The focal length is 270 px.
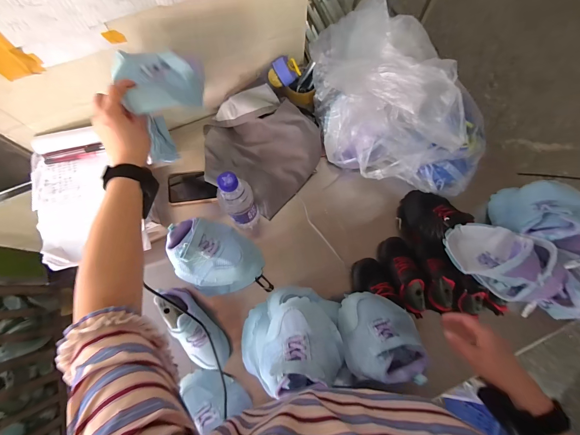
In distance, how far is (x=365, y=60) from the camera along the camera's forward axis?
1.652ft

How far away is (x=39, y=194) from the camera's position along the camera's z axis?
55.8 centimetres

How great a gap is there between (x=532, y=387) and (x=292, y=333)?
1.081 ft

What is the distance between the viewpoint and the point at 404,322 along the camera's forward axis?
46.9cm

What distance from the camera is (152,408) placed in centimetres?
23.1

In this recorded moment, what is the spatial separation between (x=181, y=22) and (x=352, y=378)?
2.226 ft

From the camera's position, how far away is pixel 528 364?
129.4 centimetres

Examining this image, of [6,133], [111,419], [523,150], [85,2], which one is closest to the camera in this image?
[111,419]

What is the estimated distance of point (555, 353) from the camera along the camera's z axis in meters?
1.227

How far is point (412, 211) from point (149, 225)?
0.579 m

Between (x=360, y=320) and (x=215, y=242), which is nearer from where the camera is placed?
(x=360, y=320)

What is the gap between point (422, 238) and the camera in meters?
0.587

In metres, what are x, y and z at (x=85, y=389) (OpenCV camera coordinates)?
(-0.180, 0.152, 0.243)

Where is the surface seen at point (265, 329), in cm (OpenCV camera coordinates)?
(-4.5, 21.0, 51.3)

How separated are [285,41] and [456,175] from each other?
18.49 inches

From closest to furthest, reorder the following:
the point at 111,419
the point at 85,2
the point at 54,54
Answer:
the point at 111,419 < the point at 85,2 < the point at 54,54

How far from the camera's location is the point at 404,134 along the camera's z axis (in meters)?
0.489

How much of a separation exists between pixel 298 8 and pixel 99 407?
66.5cm

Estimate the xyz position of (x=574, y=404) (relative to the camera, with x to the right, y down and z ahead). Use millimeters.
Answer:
(1248, 819, 1197)

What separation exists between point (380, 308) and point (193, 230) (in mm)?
383

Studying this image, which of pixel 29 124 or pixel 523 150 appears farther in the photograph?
pixel 523 150

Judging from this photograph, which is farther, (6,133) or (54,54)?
(6,133)

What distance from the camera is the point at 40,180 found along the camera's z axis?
561 mm
